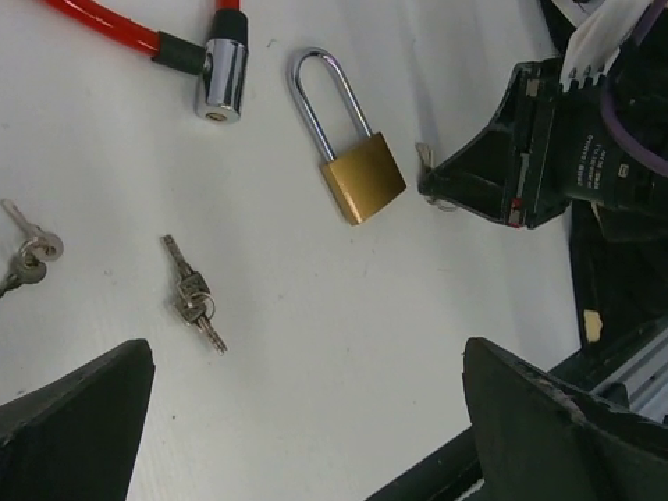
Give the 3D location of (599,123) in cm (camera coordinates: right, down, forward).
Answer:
(14.9, -7.1, 31.2)

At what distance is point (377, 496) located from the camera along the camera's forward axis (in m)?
0.370

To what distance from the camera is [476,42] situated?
0.488 meters

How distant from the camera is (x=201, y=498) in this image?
287 millimetres

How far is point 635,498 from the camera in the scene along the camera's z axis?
6.9cm

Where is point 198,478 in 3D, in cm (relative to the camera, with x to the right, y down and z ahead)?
(-7.4, 12.4, 28.7)

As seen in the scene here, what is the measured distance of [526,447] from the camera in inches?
4.06

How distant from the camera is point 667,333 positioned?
2.296 ft

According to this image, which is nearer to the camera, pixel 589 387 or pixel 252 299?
pixel 252 299

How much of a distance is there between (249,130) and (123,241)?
0.104 m

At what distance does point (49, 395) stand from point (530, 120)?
11.97 inches

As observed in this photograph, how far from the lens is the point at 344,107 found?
380 millimetres

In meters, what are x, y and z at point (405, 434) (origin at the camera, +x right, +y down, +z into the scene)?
(0.052, 0.134, 0.391)

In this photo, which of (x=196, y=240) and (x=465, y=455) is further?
(x=465, y=455)

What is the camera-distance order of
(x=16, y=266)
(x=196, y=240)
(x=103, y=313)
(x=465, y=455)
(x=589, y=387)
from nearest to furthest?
1. (x=16, y=266)
2. (x=103, y=313)
3. (x=196, y=240)
4. (x=465, y=455)
5. (x=589, y=387)

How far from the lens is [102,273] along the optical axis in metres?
0.265

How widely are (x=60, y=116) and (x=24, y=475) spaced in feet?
0.731

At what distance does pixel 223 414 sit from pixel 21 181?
158 mm

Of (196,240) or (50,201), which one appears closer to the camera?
(50,201)

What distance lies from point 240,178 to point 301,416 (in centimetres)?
15.1

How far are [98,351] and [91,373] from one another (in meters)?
0.165

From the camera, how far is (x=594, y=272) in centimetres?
56.6

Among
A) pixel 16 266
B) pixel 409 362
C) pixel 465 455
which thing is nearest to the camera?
pixel 16 266
